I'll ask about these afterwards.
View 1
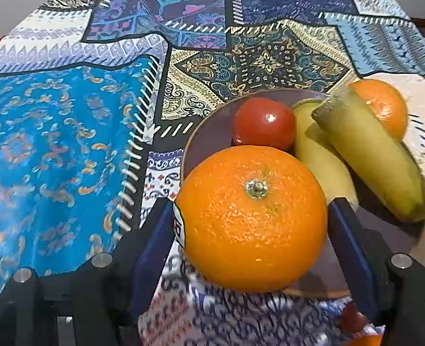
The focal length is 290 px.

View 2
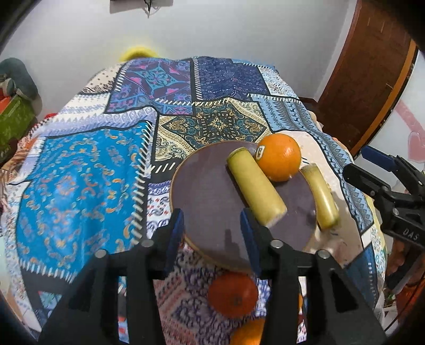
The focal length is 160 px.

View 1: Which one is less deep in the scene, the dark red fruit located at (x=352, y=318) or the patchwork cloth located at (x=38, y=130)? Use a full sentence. In the comparison between the dark red fruit located at (x=352, y=318) and the patchwork cloth located at (x=38, y=130), the closer to the camera is the dark red fruit.
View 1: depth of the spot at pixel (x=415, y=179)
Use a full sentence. The distance between the lens and the spot at pixel (x=415, y=179) is 165 mm.
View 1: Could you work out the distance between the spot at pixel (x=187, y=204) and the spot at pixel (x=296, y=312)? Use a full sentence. The straight-line distance between the spot at pixel (x=187, y=204) and the spot at pixel (x=296, y=312) is 122 mm.
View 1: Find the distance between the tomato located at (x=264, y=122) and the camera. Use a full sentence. The distance from the camera to the tomato located at (x=264, y=122) comes out to 206 mm.
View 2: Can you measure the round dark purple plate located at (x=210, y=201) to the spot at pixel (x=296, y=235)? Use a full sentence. Going straight from the round dark purple plate located at (x=210, y=201) to the spot at pixel (x=296, y=235) covers 117 mm.
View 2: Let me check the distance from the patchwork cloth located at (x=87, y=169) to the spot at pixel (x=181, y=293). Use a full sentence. The 3D distance between the patchwork cloth located at (x=87, y=169) and the spot at pixel (x=181, y=293) comes to 194 mm.
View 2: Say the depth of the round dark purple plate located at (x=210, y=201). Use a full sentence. The depth at the round dark purple plate located at (x=210, y=201) is 195 mm.
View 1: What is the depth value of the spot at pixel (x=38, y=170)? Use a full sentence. Measured from the camera, the spot at pixel (x=38, y=170) is 210 mm away.
